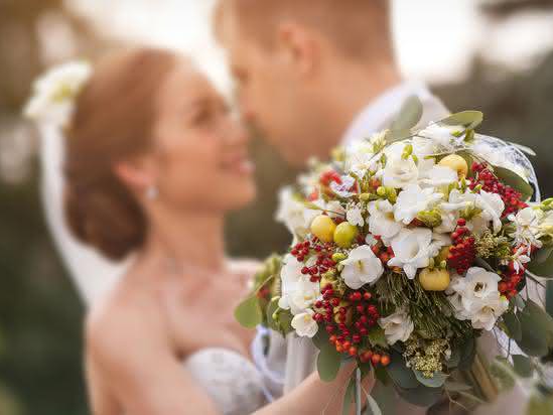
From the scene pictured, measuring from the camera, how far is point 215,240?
10.5 ft

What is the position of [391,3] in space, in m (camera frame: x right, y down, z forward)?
(0.45, -0.80, 3.00)

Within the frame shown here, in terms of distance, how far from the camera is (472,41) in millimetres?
7227

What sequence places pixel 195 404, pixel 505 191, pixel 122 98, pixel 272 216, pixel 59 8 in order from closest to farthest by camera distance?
pixel 505 191 < pixel 195 404 < pixel 122 98 < pixel 272 216 < pixel 59 8

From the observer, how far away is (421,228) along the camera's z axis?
1.57 metres

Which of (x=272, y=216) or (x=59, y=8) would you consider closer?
(x=272, y=216)

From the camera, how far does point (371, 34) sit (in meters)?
2.95

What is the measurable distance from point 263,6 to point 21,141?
21.6 feet

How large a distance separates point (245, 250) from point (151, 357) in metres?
4.51

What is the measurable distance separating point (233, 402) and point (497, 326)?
3.63ft

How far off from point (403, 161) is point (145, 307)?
149cm

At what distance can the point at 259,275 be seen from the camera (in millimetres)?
2327

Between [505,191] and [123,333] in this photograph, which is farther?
[123,333]

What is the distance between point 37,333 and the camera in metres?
8.77

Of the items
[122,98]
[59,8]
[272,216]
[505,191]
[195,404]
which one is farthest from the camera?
[59,8]

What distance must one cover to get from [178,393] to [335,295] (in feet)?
3.71

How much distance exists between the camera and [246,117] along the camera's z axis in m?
3.39

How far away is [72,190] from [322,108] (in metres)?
1.09

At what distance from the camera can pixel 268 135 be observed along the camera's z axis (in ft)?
11.0

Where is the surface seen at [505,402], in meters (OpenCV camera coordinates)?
(0.66, 0.56, 2.19)

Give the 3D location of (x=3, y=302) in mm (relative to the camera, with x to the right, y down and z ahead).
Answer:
(-3041, 1063, 8827)

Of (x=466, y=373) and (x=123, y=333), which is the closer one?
(x=466, y=373)

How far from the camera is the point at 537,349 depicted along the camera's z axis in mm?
1727
